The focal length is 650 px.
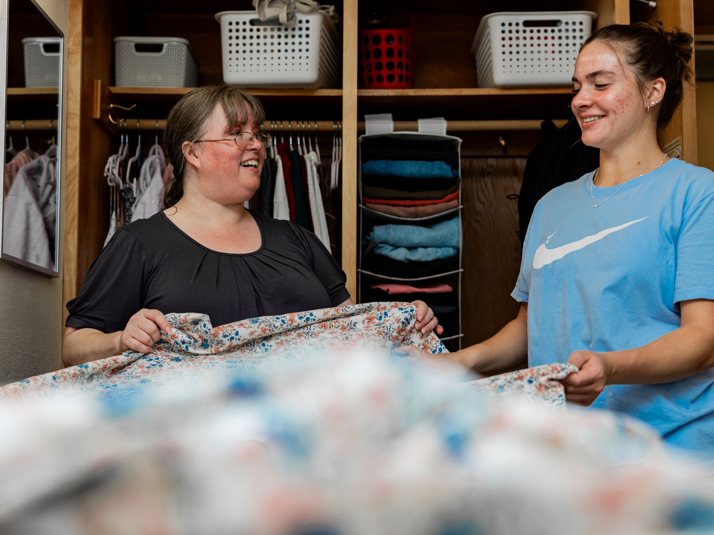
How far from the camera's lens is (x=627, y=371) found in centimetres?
88

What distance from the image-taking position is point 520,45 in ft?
6.96

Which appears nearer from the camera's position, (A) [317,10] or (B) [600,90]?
(B) [600,90]

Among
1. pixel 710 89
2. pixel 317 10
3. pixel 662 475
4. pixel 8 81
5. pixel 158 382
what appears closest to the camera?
pixel 662 475

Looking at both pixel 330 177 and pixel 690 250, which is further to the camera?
pixel 330 177

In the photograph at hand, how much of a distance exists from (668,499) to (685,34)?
123 cm

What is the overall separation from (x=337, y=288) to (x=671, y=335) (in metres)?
0.77

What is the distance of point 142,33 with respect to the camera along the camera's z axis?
2.55 metres

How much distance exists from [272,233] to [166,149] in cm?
36

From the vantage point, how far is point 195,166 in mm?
1476

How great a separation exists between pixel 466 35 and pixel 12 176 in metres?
1.82

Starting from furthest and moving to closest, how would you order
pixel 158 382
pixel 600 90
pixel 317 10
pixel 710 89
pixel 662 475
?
pixel 710 89 > pixel 317 10 > pixel 600 90 > pixel 158 382 > pixel 662 475

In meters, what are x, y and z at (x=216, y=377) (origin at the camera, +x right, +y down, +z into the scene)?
(-0.10, 0.08, 0.46)

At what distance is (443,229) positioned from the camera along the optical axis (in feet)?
7.30

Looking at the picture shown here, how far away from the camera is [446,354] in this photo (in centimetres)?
117

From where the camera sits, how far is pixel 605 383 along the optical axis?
2.72 ft

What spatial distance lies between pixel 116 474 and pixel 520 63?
209 centimetres

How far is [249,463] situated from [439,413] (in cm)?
12

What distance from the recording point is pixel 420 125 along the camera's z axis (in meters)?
2.25

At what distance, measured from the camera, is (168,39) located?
2.23m

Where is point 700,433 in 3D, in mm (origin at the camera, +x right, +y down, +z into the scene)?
(531, 257, 1011)

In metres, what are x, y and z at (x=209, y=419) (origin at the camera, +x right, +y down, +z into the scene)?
(-0.08, 0.08, 0.34)

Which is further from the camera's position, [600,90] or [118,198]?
[118,198]
